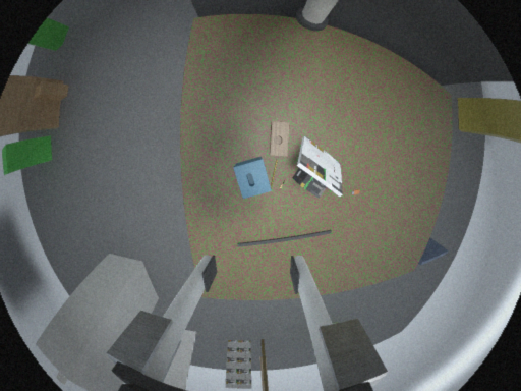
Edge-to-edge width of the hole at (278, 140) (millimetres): 20
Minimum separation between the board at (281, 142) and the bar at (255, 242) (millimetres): 225
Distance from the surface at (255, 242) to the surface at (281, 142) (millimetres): 277
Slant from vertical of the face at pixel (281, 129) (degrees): 90
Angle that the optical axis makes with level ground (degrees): 72
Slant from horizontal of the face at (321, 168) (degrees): 53
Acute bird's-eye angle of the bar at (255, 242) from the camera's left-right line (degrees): 6
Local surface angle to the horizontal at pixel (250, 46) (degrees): 0
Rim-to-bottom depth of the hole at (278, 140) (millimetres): 14
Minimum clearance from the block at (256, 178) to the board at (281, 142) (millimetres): 20
